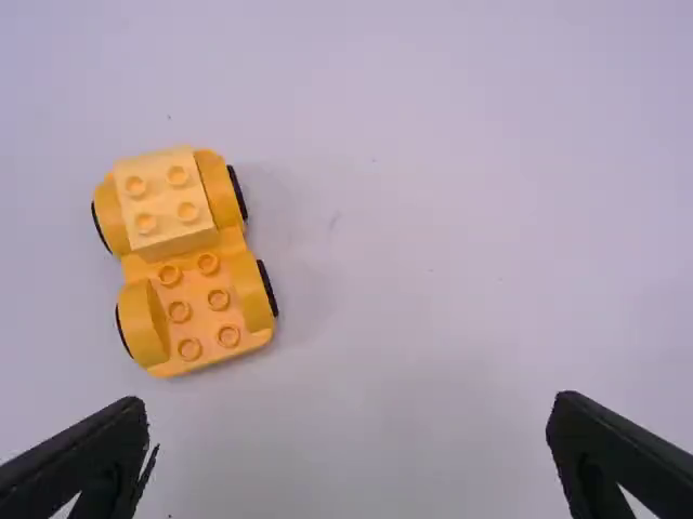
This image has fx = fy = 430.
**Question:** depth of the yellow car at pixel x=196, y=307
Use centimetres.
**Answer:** Roughly 17.3 centimetres from the viewpoint.

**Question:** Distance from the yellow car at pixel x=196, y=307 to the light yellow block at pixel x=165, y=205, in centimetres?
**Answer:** About 4.2 centimetres.

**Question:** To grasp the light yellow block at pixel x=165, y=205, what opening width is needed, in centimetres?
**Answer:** Just about 3.2 centimetres.

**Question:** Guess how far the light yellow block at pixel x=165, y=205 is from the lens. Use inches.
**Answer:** Its depth is about 6.5 inches.

